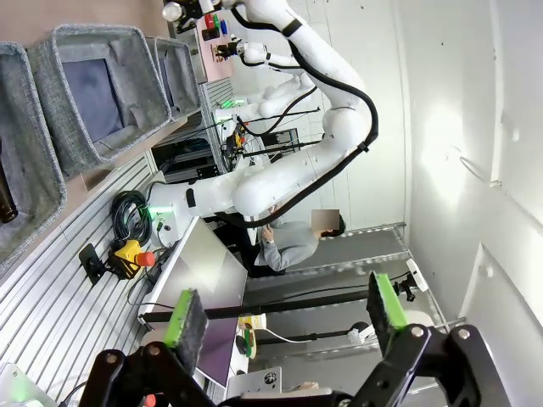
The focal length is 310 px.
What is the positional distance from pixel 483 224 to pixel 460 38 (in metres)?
1.548

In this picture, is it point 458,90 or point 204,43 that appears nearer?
point 204,43

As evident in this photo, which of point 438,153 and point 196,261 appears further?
point 438,153

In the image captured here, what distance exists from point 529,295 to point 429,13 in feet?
8.343

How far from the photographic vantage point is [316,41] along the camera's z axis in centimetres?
67.3

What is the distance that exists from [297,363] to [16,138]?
2.951 metres

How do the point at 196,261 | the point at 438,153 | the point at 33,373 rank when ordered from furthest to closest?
the point at 438,153 → the point at 196,261 → the point at 33,373

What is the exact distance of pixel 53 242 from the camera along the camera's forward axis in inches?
20.19

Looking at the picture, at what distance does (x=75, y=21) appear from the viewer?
16.42 inches

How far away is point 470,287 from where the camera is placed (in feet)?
8.073

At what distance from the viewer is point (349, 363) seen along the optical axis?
8.593 ft

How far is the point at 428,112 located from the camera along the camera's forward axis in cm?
284.4

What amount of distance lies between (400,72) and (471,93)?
1.495 meters

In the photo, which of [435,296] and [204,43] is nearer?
[204,43]

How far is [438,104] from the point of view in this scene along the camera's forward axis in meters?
2.592

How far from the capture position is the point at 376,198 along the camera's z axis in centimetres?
411.1

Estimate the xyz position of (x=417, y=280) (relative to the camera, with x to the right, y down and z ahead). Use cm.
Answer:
(28.0, 13.9, 54.0)

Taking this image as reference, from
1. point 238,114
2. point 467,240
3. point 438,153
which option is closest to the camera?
point 238,114

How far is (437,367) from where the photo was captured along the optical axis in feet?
0.293

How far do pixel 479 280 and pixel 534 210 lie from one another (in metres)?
1.084

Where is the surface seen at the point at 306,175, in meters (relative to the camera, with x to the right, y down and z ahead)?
(0.096, -0.092, 0.844)

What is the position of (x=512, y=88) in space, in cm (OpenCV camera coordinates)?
(156.2, -78.1, 145.1)

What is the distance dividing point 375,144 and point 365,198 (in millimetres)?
794
